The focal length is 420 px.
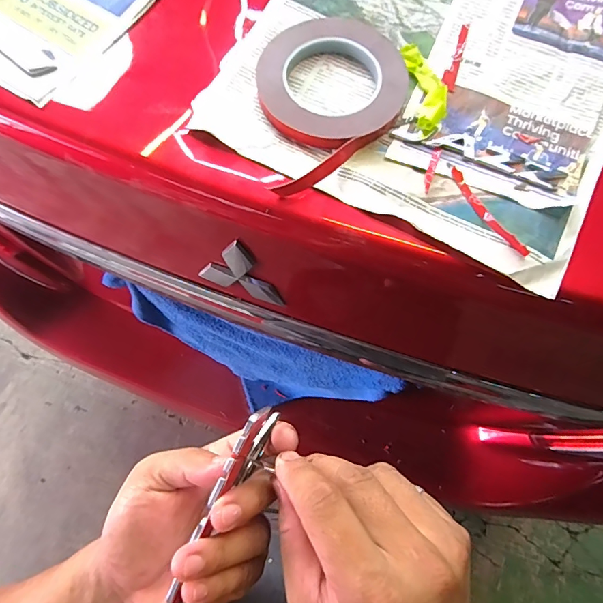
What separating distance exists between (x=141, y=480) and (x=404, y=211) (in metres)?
0.258

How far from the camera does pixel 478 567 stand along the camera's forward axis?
121.7 centimetres

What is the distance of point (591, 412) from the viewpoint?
440mm

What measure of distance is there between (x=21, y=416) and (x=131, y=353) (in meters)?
0.793

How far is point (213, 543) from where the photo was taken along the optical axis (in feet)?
0.700

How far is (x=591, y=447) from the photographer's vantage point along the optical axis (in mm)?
550

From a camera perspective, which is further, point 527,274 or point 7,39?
point 7,39

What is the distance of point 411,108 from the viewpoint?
1.199ft

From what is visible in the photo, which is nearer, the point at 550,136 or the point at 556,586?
the point at 550,136

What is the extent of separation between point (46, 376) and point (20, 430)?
0.180 meters

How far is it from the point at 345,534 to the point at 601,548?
157.0 cm

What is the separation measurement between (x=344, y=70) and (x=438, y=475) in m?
0.625

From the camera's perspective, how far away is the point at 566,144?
35.8cm

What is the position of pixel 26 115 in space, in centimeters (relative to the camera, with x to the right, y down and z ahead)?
(-22.7, -15.3, 36.1)

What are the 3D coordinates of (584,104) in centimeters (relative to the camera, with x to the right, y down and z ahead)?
(24.3, -16.9, 36.8)

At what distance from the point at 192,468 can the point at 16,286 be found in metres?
0.708

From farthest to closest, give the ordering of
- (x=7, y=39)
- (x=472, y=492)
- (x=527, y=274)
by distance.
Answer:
(x=472, y=492) → (x=7, y=39) → (x=527, y=274)

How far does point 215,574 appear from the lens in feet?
0.690

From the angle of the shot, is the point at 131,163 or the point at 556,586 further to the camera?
the point at 556,586

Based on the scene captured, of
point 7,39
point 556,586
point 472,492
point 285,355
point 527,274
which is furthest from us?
point 556,586

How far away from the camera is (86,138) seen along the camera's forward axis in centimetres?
35.7

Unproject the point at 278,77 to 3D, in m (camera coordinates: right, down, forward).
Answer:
(-0.019, -0.184, 0.359)

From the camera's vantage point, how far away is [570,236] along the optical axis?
32.6 cm
